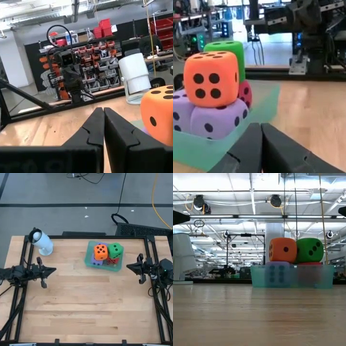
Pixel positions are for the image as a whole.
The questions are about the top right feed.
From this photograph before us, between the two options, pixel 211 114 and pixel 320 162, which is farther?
pixel 211 114

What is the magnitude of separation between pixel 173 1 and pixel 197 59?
190.97 inches

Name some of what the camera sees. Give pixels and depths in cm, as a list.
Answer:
- teal tray [185, 152]: 36.3 cm

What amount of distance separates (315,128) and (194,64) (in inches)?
10.50

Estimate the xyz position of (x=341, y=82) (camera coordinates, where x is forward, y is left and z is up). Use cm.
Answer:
(71.7, -23.9, 1.2)

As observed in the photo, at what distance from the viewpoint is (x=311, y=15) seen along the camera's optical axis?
517 millimetres

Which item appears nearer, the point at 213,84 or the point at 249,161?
the point at 249,161

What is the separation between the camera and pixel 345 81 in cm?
71.5

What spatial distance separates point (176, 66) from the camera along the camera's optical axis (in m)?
4.069

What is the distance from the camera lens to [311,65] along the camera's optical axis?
73.5cm

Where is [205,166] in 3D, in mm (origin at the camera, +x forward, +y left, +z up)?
(359, 85, -126)

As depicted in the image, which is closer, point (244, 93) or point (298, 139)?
point (298, 139)

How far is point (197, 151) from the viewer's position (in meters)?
0.351

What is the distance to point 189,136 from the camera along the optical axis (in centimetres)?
34.3

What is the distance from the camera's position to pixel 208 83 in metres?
0.366

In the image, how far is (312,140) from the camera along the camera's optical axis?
43.7 cm

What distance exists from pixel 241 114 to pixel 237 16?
198.64 inches

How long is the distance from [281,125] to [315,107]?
11.5cm
